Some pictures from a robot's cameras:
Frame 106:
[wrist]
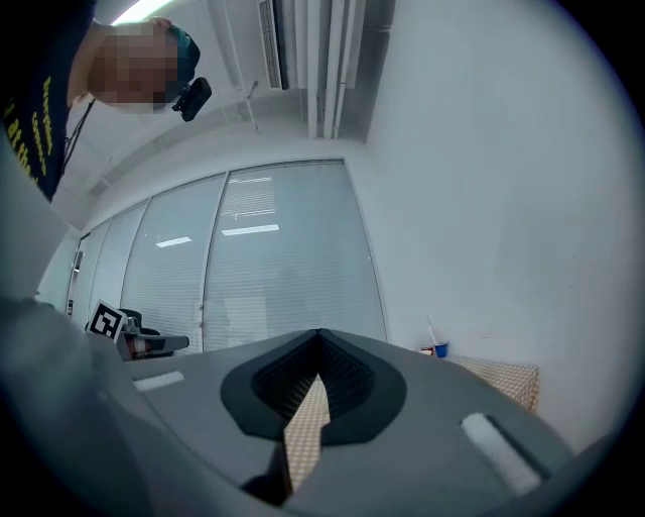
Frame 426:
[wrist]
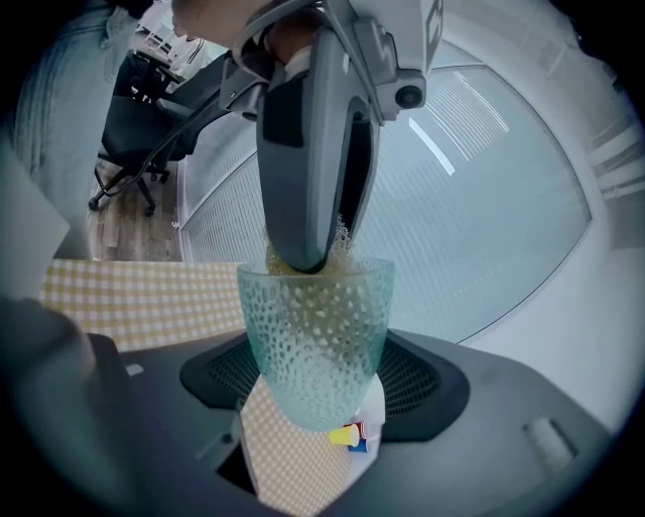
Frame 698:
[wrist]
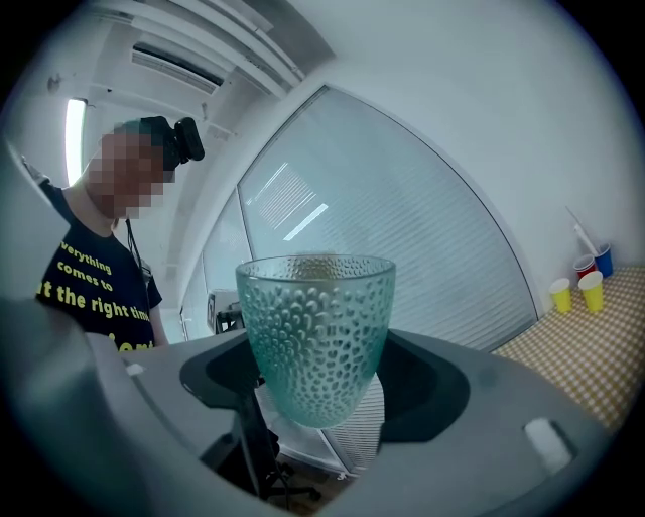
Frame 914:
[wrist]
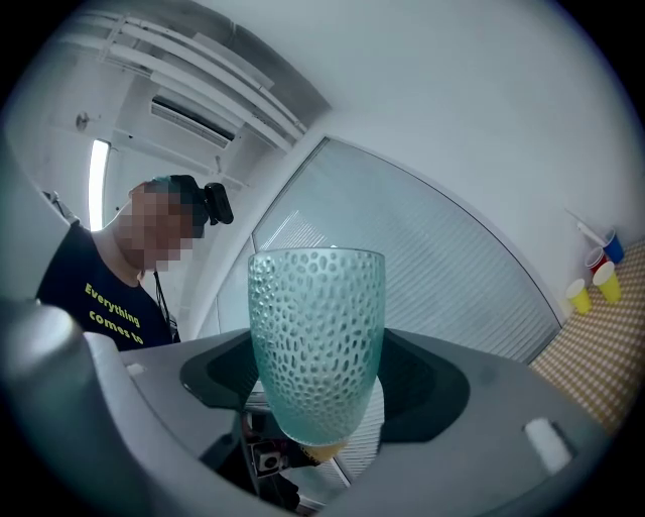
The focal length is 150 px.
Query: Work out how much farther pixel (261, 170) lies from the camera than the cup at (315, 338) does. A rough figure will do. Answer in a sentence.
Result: Measured from the camera, pixel (261, 170) sits behind the cup at (315, 338) by 150 cm.
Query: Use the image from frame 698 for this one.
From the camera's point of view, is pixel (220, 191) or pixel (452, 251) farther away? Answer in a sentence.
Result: Between pixel (220, 191) and pixel (452, 251), the one that lies farther from the camera is pixel (220, 191).
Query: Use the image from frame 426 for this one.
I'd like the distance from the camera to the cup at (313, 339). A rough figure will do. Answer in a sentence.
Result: The camera is separated from the cup at (313, 339) by 6 cm.
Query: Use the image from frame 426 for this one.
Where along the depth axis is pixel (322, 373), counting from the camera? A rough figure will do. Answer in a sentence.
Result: Relative to the camera, pixel (322, 373) sits at a depth of 6 cm.
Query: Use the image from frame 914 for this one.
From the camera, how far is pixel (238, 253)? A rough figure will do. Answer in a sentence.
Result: Measured from the camera, pixel (238, 253) is 144 cm away.
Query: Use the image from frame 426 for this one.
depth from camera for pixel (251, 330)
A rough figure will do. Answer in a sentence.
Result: The camera is separated from pixel (251, 330) by 7 cm.
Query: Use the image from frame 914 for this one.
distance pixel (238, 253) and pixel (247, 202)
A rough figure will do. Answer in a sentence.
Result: The Euclidean distance from pixel (238, 253) to pixel (247, 202) measures 62 cm.
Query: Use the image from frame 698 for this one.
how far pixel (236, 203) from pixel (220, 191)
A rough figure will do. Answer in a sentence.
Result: Taking depth into account, pixel (236, 203) and pixel (220, 191) are 50 cm apart.
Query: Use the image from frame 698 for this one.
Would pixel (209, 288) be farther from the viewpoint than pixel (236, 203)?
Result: Yep
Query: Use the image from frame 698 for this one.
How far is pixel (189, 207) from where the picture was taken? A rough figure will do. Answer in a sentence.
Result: The depth of pixel (189, 207) is 192 cm.
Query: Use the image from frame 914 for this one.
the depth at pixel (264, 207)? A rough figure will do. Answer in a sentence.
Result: The distance from the camera to pixel (264, 207) is 127 cm.
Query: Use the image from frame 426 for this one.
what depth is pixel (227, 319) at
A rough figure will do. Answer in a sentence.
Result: The range from the camera to pixel (227, 319) is 26 cm.
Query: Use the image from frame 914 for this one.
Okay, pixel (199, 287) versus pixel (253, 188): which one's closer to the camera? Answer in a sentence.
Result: Of pixel (199, 287) and pixel (253, 188), the shallower in depth is pixel (253, 188).
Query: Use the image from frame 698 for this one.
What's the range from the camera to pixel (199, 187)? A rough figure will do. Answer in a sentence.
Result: Pixel (199, 187) lies at roughly 180 cm from the camera.
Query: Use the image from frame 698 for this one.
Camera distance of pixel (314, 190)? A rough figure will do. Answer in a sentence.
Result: Pixel (314, 190) lies at roughly 69 cm from the camera.
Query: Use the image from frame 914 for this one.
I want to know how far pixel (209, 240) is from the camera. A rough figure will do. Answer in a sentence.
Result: By my estimate, pixel (209, 240) is 212 cm from the camera.
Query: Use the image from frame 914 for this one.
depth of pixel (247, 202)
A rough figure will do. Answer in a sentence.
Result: From where the picture was taken, pixel (247, 202) is about 159 cm away.
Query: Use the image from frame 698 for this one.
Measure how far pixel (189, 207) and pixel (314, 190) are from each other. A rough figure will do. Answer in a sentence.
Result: Pixel (189, 207) and pixel (314, 190) are 249 cm apart.
